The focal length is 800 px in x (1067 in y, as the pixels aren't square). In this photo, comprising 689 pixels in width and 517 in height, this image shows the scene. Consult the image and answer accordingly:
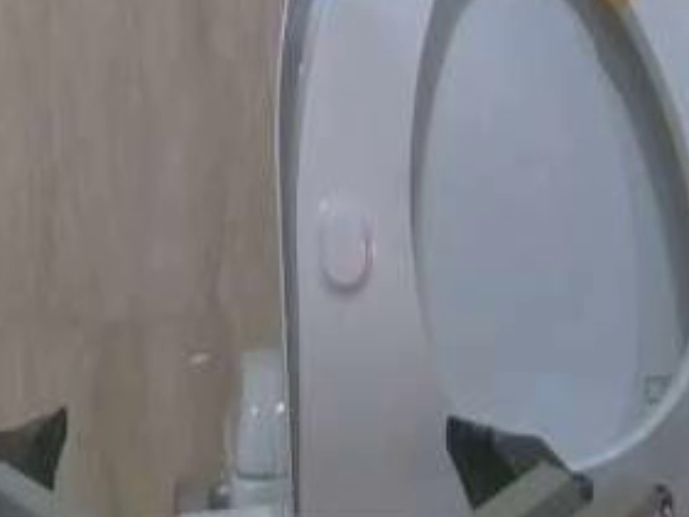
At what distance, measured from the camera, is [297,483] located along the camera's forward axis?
526mm

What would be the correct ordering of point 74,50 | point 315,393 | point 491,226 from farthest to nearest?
point 74,50
point 491,226
point 315,393

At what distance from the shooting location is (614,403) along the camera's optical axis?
0.630m

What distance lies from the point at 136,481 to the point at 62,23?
0.383m

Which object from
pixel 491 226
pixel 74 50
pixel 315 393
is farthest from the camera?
pixel 74 50

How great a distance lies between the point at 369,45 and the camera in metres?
0.529

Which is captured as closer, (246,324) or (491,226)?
(491,226)

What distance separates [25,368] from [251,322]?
0.813 ft

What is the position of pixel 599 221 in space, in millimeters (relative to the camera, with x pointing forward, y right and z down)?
(610, 183, -22)

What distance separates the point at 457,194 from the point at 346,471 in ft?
0.568

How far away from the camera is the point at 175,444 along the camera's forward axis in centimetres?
87.1

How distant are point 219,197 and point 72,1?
8.55 inches

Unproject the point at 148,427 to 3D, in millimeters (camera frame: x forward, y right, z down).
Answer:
(863, -218, 140)

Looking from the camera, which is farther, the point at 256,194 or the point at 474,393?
the point at 256,194

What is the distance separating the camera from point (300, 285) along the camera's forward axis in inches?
19.90

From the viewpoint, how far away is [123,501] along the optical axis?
87.0 cm

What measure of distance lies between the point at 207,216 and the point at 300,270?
356 millimetres

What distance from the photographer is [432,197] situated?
58.5 centimetres

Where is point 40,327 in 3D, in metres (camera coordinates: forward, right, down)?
(0.821, -0.328, 0.056)

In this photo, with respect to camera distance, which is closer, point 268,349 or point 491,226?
point 491,226

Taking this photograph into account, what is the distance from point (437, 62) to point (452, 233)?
94 mm

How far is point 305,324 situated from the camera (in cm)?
50.4

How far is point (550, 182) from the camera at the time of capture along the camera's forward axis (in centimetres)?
60.2
